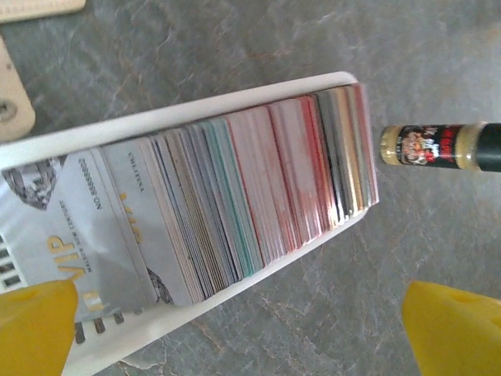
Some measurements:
If I draw an arrow from the small bottle at (466, 147) to the gripper, does it point right or left? left
Would the small bottle at (466, 147) survive a crop that discards the left half of the image? yes
Suppose a toy car drives from the long white slotted plastic tray at (157, 322) straight to the photo's right side. Does it have to cross the middle of the photo? yes
Would tapping the long white slotted plastic tray at (157, 322) from the right move it closer to the middle of the image? no
